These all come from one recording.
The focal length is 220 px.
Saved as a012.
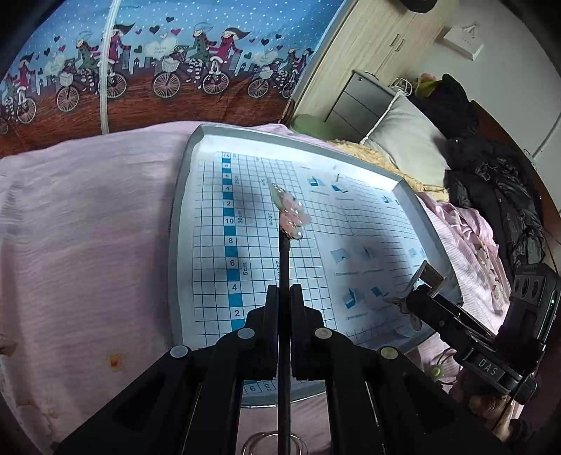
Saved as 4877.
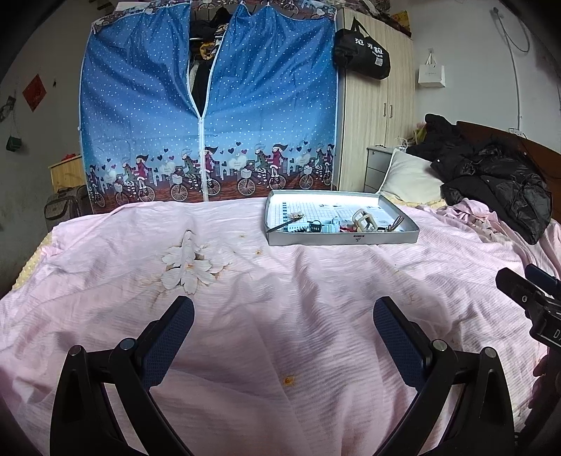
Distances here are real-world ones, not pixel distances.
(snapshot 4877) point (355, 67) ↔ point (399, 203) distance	0.86 metres
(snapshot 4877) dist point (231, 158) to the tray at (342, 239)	0.83 metres
